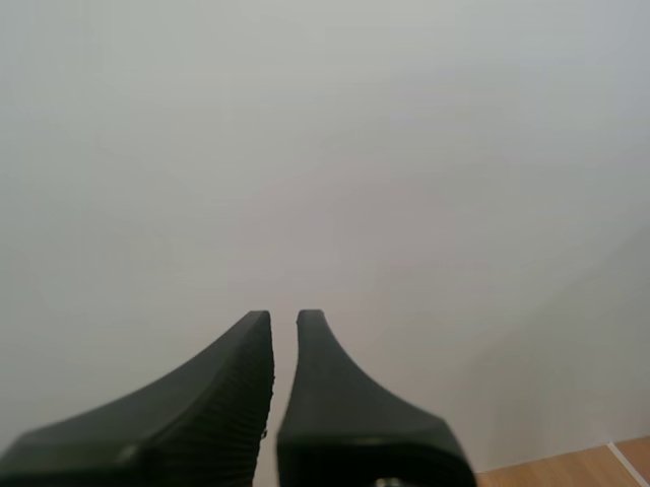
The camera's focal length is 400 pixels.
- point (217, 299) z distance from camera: 443 mm.
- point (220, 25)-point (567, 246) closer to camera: Point (220, 25).
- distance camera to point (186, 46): 338 mm.
